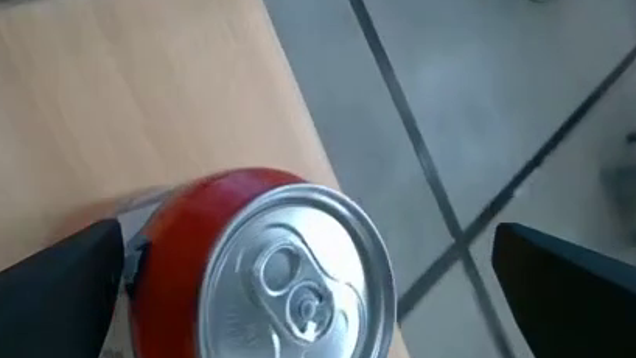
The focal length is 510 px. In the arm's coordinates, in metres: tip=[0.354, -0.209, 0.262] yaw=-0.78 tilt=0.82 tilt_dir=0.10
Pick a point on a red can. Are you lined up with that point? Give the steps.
Red can: pixel (288, 302)
Spot straight below the gripper: (316, 240)
Error right in the image ≈ -0.008 m
Error up in the image ≈ -0.013 m
Image right, in the arm's axes = (cos(yaw), sin(yaw)) = (cos(-0.78), sin(-0.78)) = (0.711, -0.703)
Image up, in the arm's axes = (-sin(yaw), cos(yaw)) = (0.703, 0.711)
Move = error right * image right + error up * image up = -0.008 * (0.711, -0.703) + (-0.013) * (0.703, 0.711) = (-0.015, -0.004) m
Target = tip + move = (0.354, -0.209) + (-0.015, -0.004) = (0.339, -0.213) m
Length of the move = sqrt((-0.015)^2 + (-0.004)^2) = 0.016 m
Lined up (within 0.02 m)? 0.016 < 0.02, so yes
